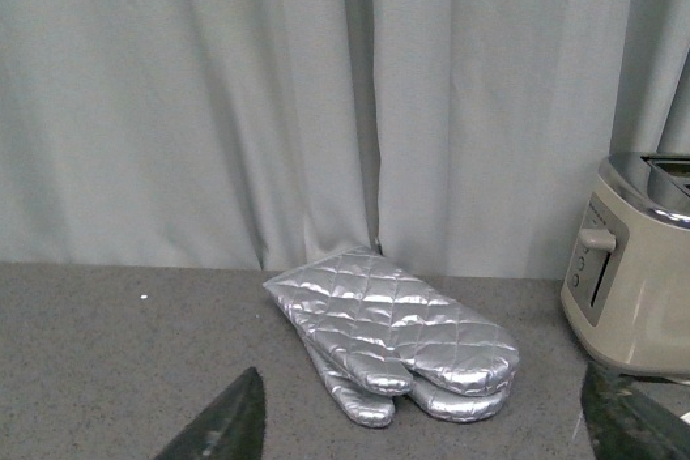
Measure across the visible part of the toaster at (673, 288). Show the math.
Physical size ≈ 23.1 cm
Edge pixels: (673, 156), (673, 379)
Size in the image = 379 − 156 = 223 px
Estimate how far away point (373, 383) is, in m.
0.451
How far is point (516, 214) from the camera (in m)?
0.641
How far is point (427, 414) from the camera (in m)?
0.483
